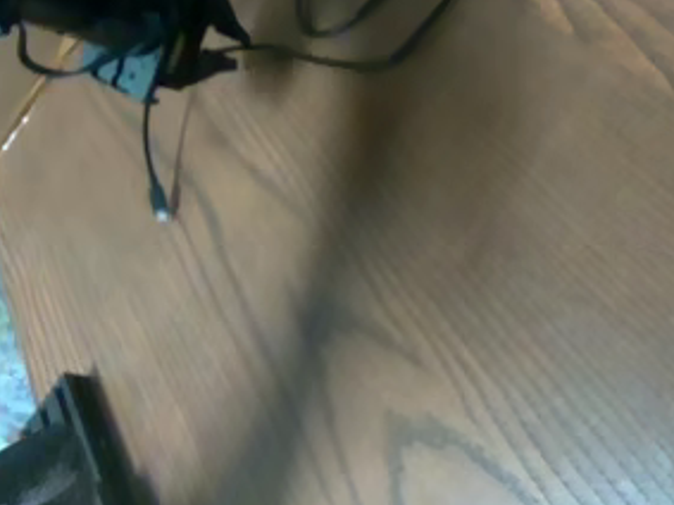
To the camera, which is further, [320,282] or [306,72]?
[306,72]

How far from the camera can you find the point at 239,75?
0.594 m

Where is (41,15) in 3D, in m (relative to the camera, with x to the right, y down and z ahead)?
(-0.151, -0.123, 0.422)

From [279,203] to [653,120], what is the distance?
0.252m

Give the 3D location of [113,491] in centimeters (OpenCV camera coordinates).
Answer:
(-13.4, 14.7, 50.8)

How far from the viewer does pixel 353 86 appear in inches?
19.70

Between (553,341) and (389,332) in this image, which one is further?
(389,332)

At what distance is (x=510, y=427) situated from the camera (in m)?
0.351

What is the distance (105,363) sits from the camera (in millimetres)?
590

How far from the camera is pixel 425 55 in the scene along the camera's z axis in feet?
1.522

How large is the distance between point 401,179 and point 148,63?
0.563 ft

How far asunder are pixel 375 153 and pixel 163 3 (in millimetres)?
153

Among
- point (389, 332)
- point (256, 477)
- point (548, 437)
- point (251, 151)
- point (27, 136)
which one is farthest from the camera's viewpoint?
point (27, 136)

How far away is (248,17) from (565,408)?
1.349 ft

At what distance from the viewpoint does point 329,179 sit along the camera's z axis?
1.604 ft

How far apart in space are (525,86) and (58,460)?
0.356 m

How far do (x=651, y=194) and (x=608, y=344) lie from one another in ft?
0.234

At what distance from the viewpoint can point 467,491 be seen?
0.357 metres

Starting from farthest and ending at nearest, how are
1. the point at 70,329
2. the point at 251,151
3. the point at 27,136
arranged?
the point at 27,136
the point at 70,329
the point at 251,151

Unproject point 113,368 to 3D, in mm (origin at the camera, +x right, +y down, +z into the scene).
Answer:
(-155, 81, 583)

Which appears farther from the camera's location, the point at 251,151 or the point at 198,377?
the point at 251,151

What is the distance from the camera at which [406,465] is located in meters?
0.384

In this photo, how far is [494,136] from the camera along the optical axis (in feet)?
1.339
